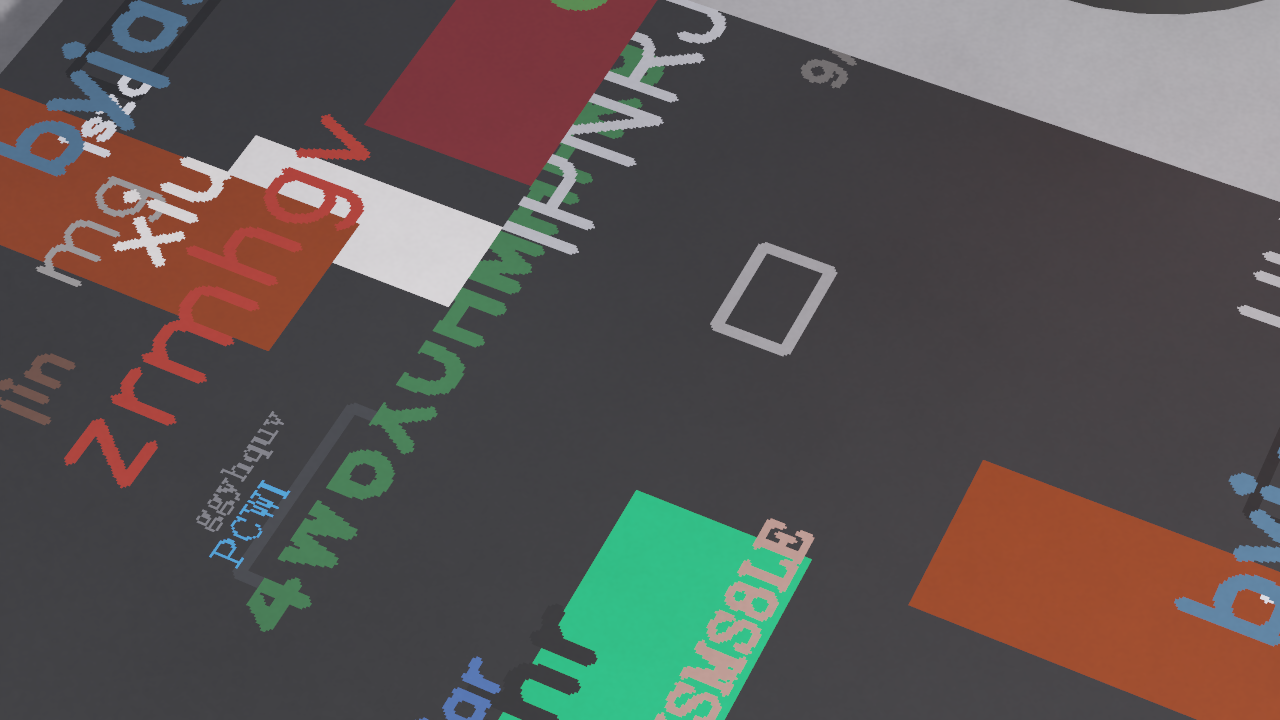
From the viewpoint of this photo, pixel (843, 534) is 35.9 cm away.
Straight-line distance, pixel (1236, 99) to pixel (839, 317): 7.8 cm.
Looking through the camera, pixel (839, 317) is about 38.0 cm away.
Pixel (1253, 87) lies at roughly 41.9 cm from the camera.
